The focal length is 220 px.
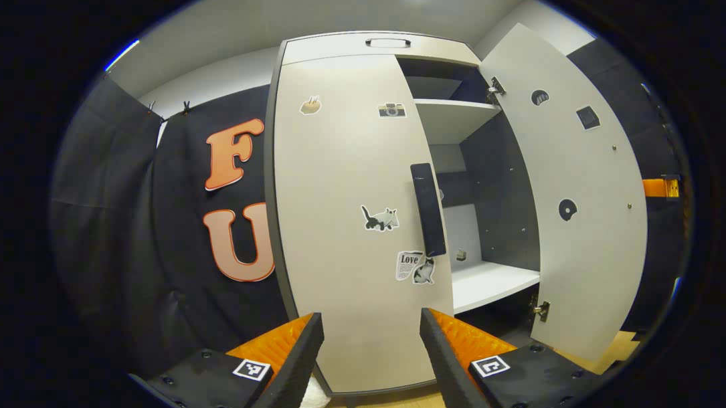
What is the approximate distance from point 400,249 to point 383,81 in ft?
1.185

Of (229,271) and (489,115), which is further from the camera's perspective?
(229,271)

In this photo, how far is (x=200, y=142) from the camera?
0.789 metres

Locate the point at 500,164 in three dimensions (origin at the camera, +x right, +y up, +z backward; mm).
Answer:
(355, 123, -463)

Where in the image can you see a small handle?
(387, 43)

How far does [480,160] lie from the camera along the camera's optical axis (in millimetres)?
549

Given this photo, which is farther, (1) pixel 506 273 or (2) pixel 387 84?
(1) pixel 506 273

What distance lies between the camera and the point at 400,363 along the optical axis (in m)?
0.290

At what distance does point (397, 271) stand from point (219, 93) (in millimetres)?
1350

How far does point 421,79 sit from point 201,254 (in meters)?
1.108

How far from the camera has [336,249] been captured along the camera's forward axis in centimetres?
31.6

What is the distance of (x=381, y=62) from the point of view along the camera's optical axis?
37.5 cm

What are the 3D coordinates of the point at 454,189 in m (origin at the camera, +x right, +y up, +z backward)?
(0.292, 0.055, -0.639)

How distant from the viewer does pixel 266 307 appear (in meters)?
0.733

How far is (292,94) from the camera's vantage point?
35.3cm

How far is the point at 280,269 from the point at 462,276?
1.526 ft

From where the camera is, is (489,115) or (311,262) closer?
(311,262)

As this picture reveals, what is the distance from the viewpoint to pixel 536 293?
343 mm
